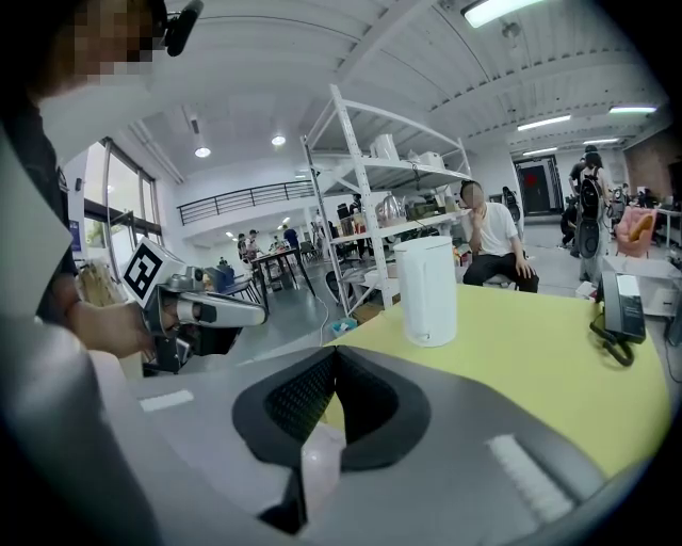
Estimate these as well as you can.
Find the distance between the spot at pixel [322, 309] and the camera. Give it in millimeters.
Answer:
1824 mm
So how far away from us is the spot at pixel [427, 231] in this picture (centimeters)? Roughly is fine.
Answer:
172 cm
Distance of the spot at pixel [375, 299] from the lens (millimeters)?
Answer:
1669 mm
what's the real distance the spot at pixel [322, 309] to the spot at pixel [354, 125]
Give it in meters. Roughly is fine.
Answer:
1.80 m
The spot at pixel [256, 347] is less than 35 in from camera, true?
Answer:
no
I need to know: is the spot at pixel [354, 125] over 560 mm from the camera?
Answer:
yes
